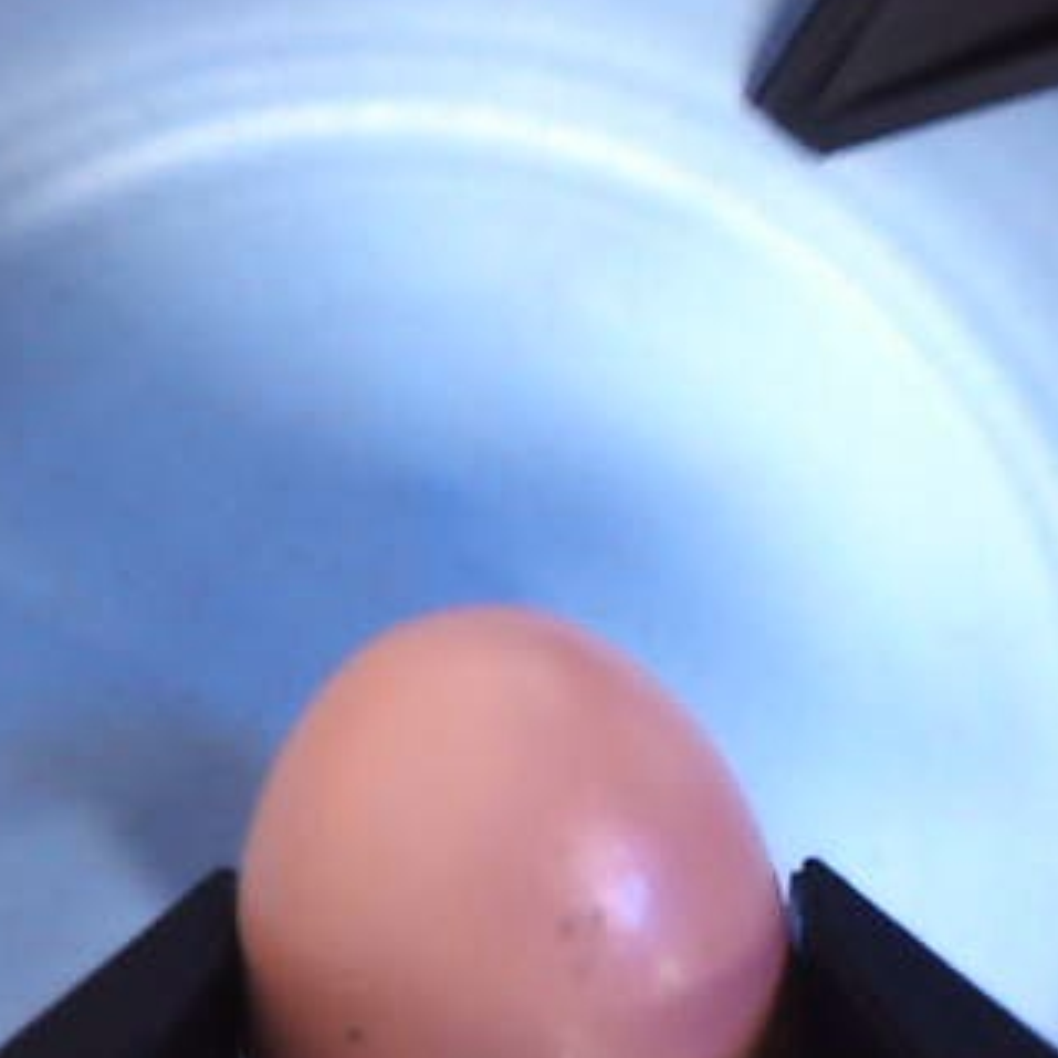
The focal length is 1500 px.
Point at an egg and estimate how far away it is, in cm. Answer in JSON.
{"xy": [512, 923], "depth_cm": 10.5}
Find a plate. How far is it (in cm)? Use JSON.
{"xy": [203, 237], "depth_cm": 17.1}
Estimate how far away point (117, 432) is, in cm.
16.6
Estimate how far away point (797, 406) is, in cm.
18.2
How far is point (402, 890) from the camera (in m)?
0.106
